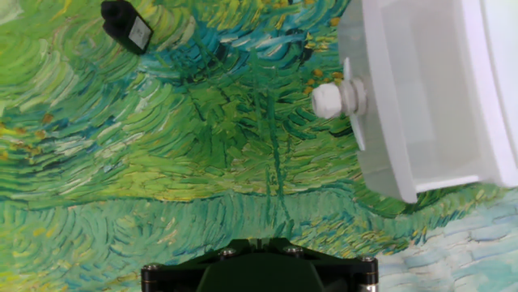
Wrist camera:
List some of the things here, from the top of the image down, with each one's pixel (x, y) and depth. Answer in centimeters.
1. black bottle: [122, 23], 36.2 cm
2. white plastic drawer: [437, 77], 31.5 cm

